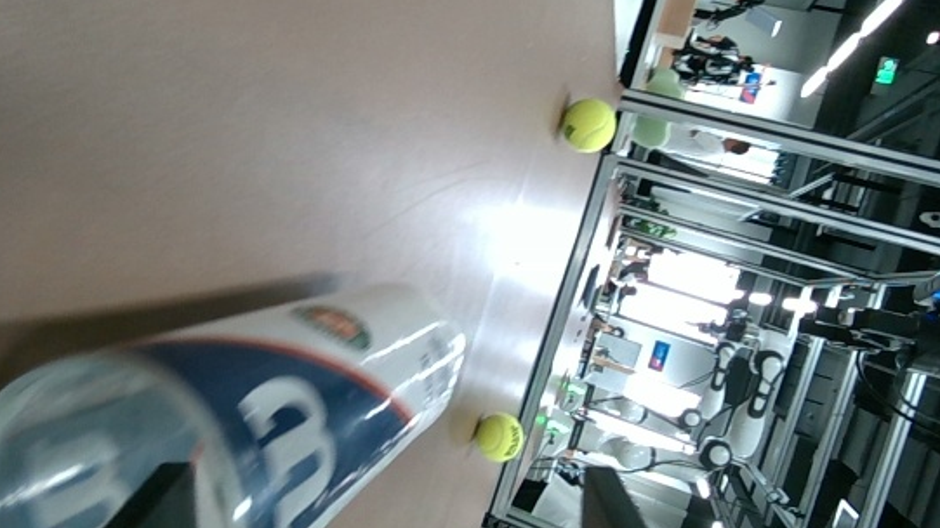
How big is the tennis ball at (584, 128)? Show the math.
Real size ≈ 6.8 cm
Opposite edges: (570, 143), (608, 105)
Apparent size = sqrt((608 - 570)^2 + (143 - 105)^2) = 54 px
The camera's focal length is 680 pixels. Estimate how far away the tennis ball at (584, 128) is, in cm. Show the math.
Depth = focal length * real size / apparent size = 680 * 6.8 / 54 = 85.6 cm
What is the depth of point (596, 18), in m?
0.946
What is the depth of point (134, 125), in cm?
18.3
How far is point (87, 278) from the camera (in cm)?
18.4
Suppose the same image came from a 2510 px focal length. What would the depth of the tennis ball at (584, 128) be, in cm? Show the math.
Depth = focal length * real size / apparent size = 2510 * 6.8 / 54 = 316.1 cm
